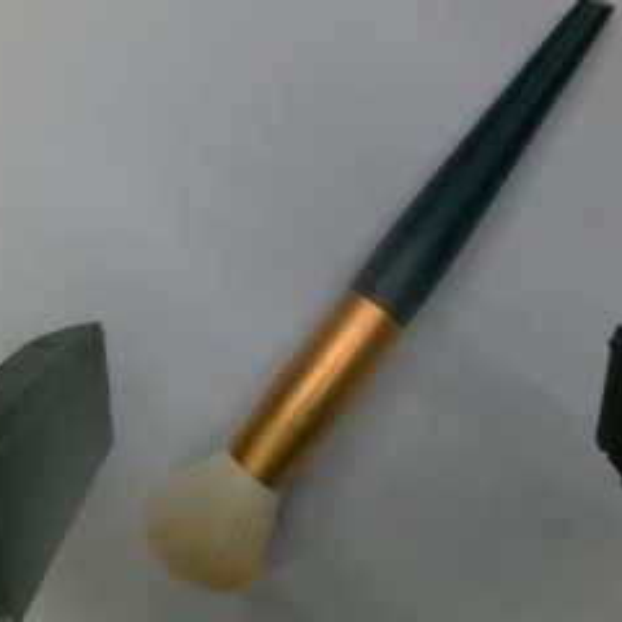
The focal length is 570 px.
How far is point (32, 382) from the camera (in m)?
0.073
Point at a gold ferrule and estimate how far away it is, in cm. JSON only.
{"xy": [296, 413], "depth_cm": 12.5}
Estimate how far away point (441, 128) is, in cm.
14.5
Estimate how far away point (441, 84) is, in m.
0.145
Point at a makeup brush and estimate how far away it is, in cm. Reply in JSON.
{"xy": [208, 517], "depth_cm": 11.8}
